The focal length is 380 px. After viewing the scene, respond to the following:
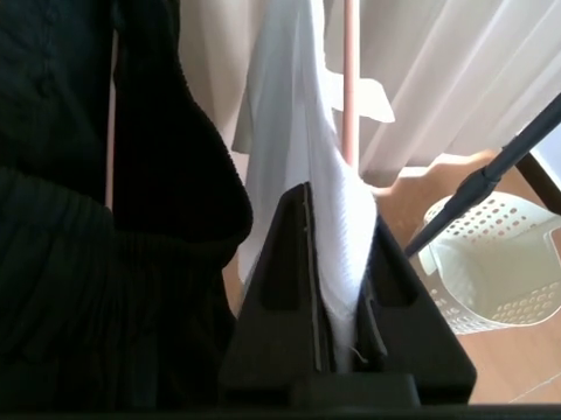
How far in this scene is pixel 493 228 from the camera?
1.06 m

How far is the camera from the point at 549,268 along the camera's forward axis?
913 mm

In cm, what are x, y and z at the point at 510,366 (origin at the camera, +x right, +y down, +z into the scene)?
(67.8, 46.4, 108.0)

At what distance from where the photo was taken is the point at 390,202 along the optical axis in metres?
1.26

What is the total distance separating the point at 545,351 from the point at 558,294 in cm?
35.6

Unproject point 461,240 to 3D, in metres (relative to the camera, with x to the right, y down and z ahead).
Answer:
(0.556, 0.093, 1.138)

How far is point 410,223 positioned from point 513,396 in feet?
1.89

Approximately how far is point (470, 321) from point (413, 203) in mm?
450

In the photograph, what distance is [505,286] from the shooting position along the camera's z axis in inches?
41.10

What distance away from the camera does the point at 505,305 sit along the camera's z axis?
3.343 feet

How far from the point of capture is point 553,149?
1.19 metres

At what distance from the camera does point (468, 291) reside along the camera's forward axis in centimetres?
110.3

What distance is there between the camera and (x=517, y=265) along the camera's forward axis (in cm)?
101.1

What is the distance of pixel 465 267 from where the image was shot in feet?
3.68

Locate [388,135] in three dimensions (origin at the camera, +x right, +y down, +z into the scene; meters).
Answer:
(0.279, -0.193, 0.961)
